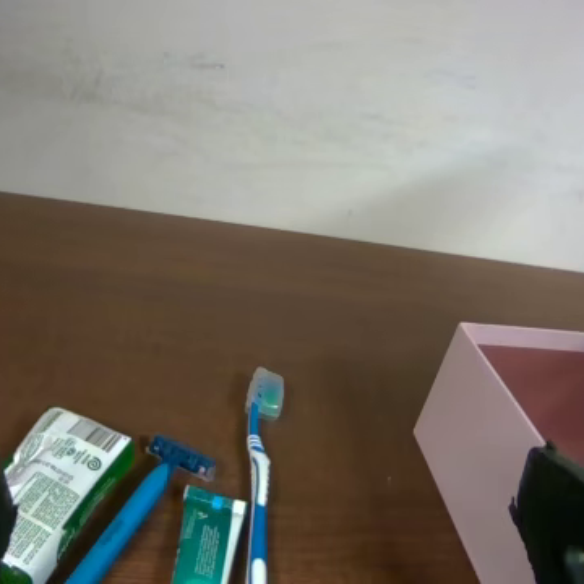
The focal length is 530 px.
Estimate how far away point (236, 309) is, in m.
0.465
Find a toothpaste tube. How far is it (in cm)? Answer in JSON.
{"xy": [211, 521], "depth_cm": 26.7}
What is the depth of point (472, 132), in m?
0.582
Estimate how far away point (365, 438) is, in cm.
35.2
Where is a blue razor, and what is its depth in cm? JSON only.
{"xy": [179, 456], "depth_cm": 29.9}
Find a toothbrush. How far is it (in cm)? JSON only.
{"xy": [265, 386], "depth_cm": 36.0}
